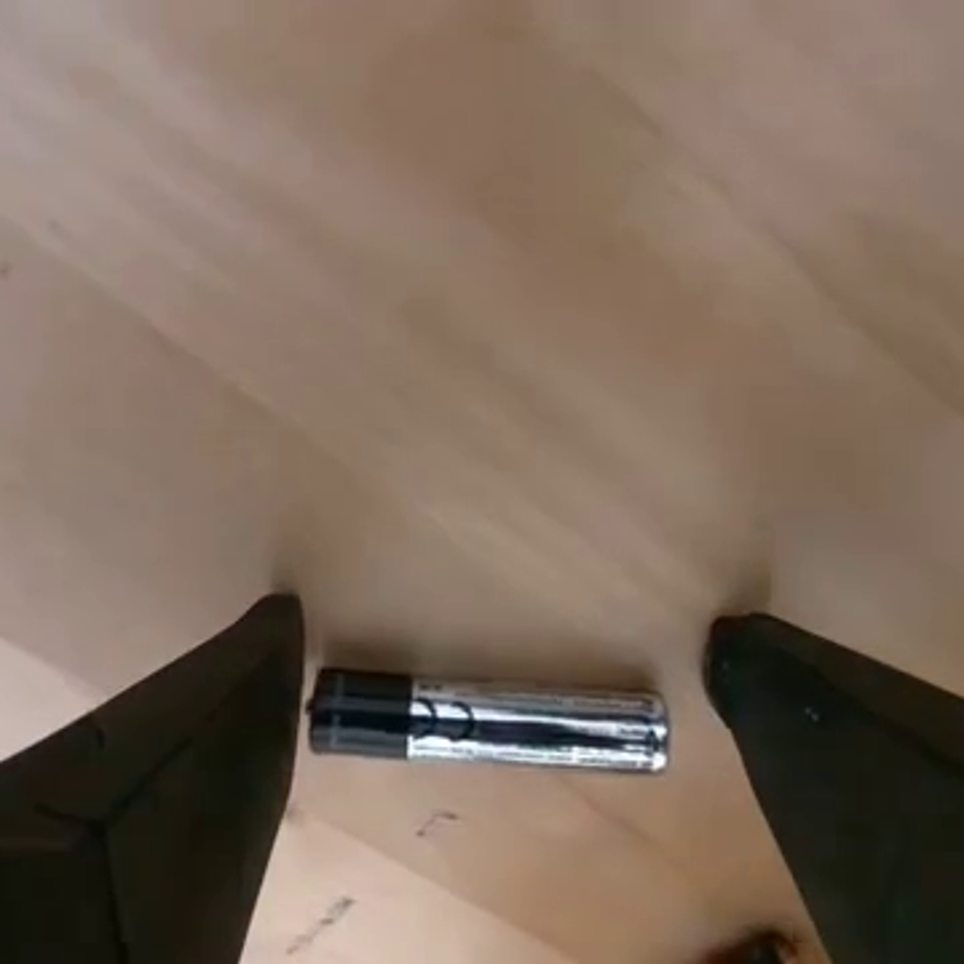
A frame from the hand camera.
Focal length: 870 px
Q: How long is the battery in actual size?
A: 4.2cm.
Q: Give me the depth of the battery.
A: 10.1cm.
